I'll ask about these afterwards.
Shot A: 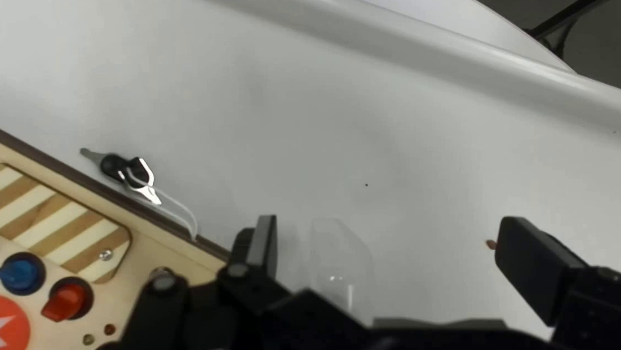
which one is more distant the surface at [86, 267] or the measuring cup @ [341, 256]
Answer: measuring cup @ [341, 256]
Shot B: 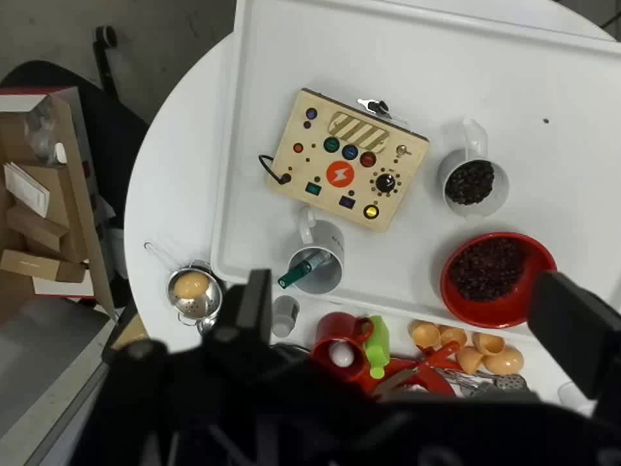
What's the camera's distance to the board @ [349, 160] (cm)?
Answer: 67.1
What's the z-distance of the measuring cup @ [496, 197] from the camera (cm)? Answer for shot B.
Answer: 69.7
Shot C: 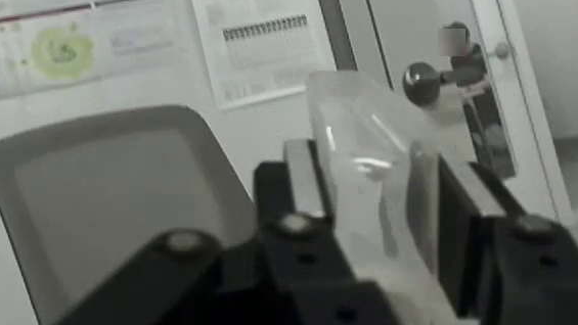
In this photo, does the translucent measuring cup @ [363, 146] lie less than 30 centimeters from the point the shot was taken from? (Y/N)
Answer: Y
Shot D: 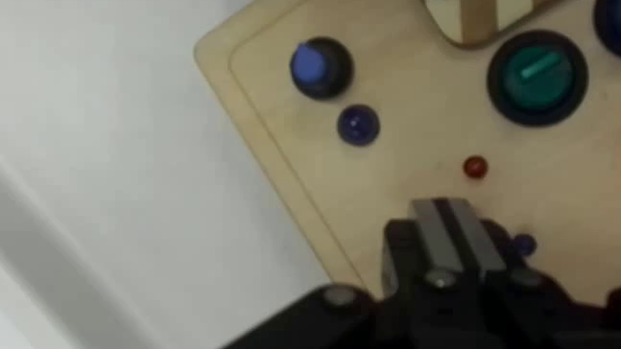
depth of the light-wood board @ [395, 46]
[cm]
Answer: 17.3
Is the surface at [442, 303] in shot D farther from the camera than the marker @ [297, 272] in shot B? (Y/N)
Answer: N
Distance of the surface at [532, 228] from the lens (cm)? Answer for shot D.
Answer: 17.1
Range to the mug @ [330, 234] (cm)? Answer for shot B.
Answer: 72.4
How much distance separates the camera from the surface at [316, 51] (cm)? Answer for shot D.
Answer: 16.2
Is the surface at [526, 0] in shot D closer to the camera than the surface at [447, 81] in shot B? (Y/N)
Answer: Y
